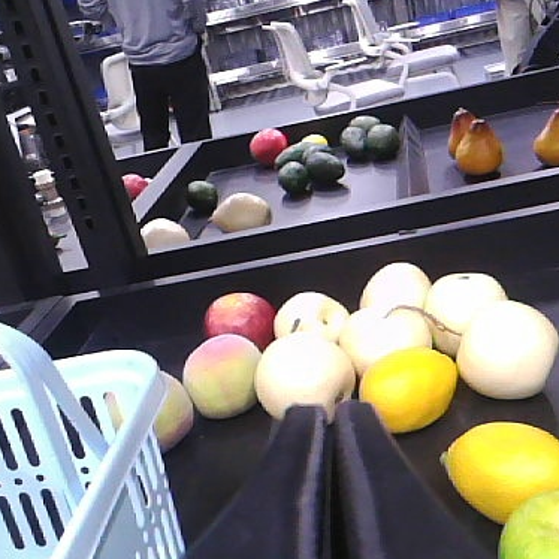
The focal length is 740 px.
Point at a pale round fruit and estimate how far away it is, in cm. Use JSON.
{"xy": [508, 349], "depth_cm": 58.3}
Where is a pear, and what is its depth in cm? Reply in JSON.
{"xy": [558, 145], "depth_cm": 113.5}
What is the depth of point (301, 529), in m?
0.080
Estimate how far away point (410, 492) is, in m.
0.090
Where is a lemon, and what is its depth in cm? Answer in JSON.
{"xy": [504, 461], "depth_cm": 46.6}
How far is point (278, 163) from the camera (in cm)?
144.5
